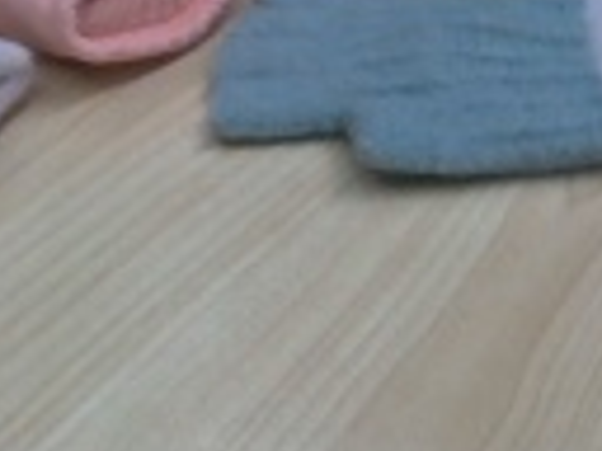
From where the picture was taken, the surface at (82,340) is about 0.200m away.
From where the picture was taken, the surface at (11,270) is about 0.220m away.
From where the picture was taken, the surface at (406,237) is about 0.224m away.
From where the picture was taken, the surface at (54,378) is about 0.191m away.
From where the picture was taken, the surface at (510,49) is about 0.275m away.
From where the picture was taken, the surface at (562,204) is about 0.232m away.
